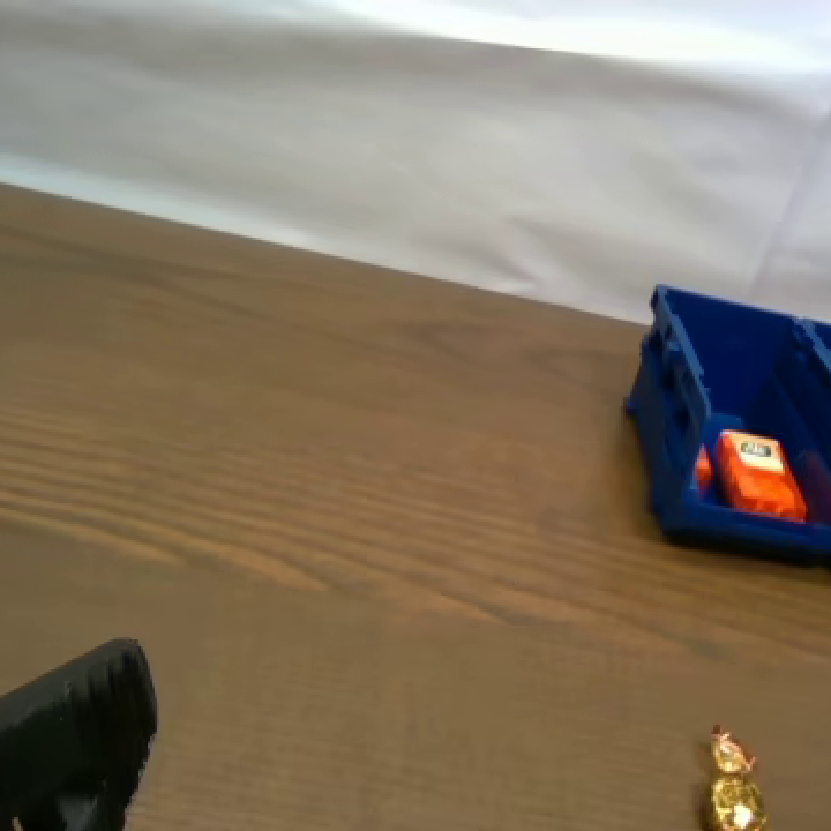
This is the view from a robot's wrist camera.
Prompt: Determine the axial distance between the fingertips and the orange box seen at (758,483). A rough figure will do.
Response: 28 cm

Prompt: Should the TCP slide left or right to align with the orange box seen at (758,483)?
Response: Right

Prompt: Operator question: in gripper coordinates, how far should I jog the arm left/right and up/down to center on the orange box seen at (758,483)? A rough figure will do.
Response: Right by 12 cm and down by 14 cm

